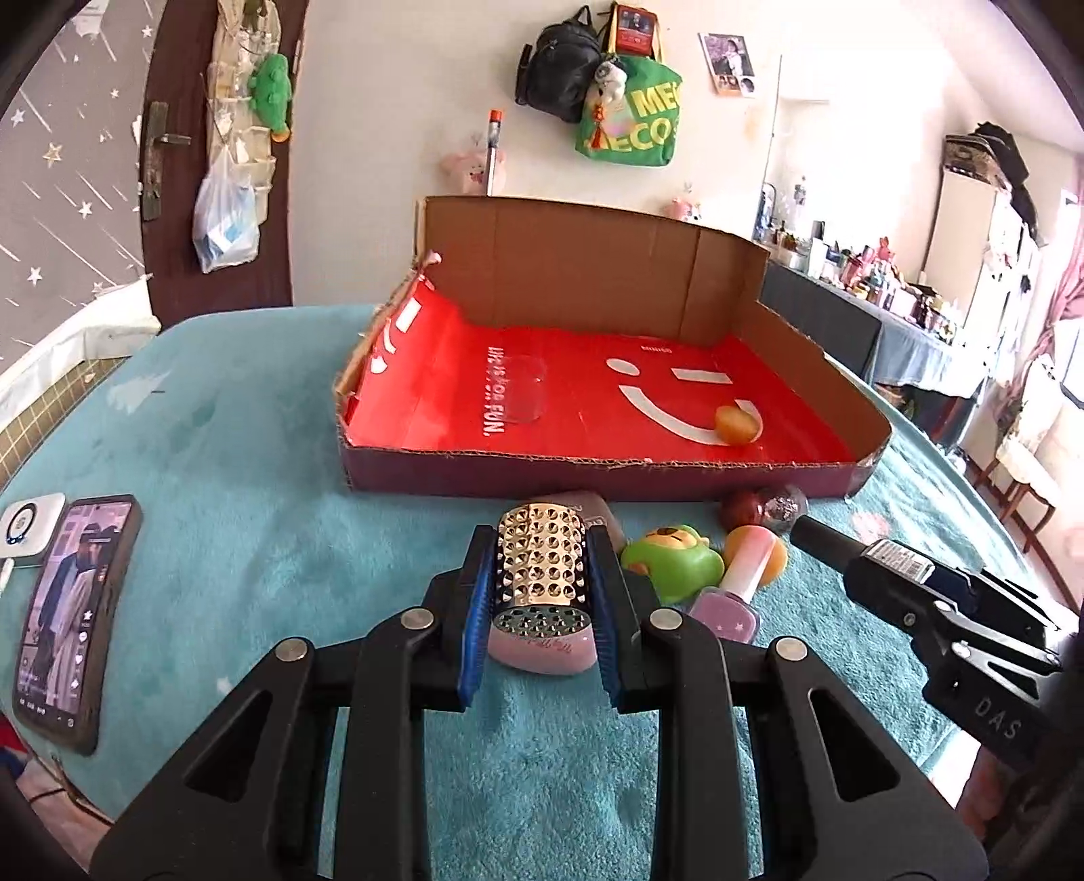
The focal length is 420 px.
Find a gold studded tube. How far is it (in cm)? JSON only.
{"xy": [540, 539], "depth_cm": 10.6}
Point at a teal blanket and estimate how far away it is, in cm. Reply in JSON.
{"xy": [257, 545], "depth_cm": 17.6}
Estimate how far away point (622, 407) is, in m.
0.321
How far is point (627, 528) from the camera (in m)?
0.223
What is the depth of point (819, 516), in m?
0.244
